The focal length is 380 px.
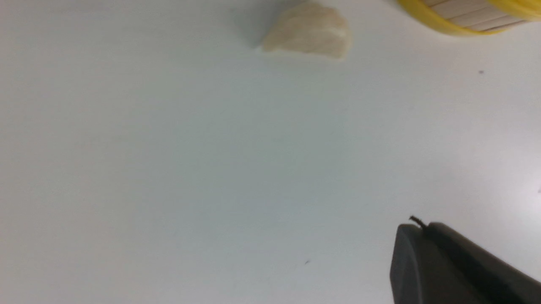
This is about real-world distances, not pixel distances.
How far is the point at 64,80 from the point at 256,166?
0.111 m

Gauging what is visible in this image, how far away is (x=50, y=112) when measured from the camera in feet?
0.611

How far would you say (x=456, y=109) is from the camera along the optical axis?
30.0 cm

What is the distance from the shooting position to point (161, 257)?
0.698 feet

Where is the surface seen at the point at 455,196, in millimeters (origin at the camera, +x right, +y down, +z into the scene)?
(146, 32, 306)

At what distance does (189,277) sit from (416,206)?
0.573ft

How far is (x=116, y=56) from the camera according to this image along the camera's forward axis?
0.197m

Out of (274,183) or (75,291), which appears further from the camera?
(274,183)

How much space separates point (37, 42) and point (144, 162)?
0.247 feet

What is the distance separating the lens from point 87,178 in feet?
0.640

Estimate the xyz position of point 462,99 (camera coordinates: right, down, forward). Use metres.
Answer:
(0.149, -0.045, 0.302)

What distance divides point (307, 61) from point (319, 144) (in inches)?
2.14

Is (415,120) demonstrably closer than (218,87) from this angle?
No

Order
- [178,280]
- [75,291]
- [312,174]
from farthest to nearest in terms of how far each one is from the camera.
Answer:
[312,174]
[178,280]
[75,291]

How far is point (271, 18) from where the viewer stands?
23.1 centimetres

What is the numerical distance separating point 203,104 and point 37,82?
0.081m

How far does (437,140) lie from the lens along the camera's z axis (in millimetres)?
294

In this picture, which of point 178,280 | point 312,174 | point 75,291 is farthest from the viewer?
point 312,174

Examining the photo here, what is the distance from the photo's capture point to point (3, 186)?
0.180 metres

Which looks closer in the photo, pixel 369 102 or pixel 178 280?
pixel 178 280

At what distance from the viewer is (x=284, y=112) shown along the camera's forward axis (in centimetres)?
23.8

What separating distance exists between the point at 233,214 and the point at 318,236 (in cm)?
6.2

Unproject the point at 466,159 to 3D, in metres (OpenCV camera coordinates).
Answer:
(0.156, 0.002, 0.309)
